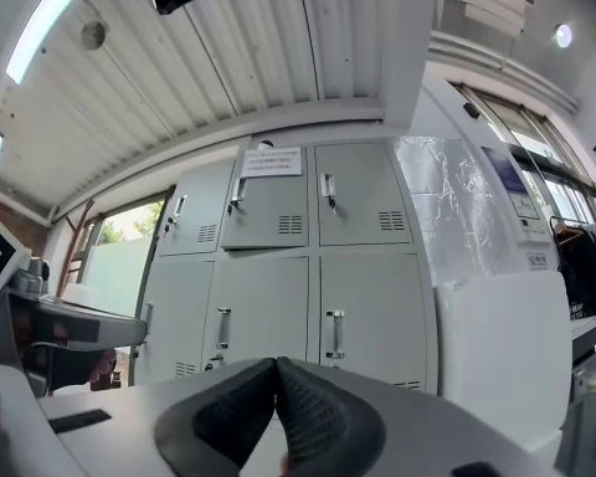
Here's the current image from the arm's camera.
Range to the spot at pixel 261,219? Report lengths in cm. 56.7
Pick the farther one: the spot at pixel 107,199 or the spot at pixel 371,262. spot at pixel 107,199
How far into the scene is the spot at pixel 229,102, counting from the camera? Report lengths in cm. 150.0
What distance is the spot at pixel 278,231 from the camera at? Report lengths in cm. 54.7
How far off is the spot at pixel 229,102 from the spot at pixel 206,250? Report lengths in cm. 163.9
